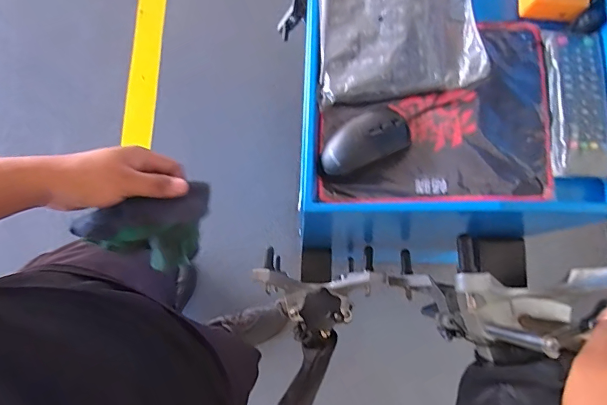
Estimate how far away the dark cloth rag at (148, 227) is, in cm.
44.3
